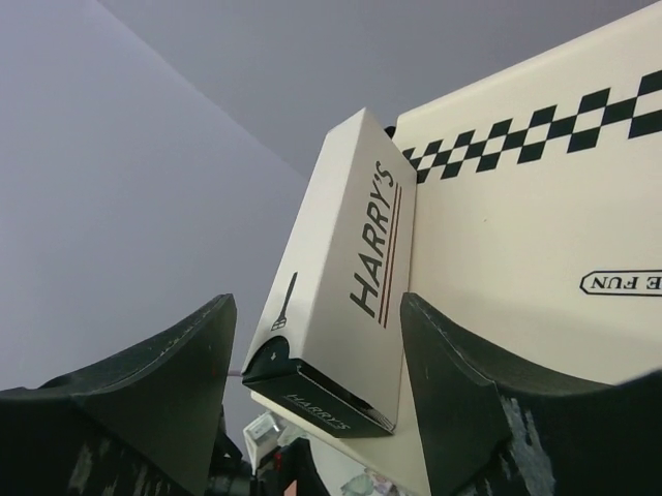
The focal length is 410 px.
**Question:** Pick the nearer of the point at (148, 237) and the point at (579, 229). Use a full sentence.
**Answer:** Weighing the point at (148, 237) against the point at (579, 229) for camera distance, the nearer is the point at (579, 229).

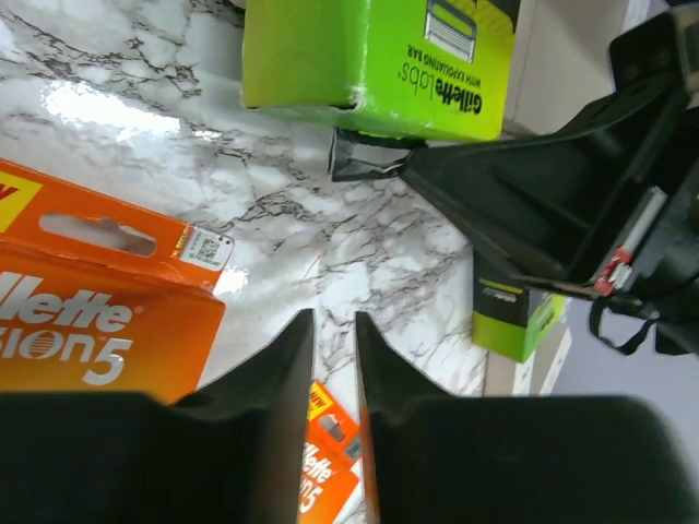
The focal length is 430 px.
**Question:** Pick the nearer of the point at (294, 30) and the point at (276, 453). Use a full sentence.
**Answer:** Weighing the point at (294, 30) against the point at (276, 453) for camera distance, the nearer is the point at (276, 453).

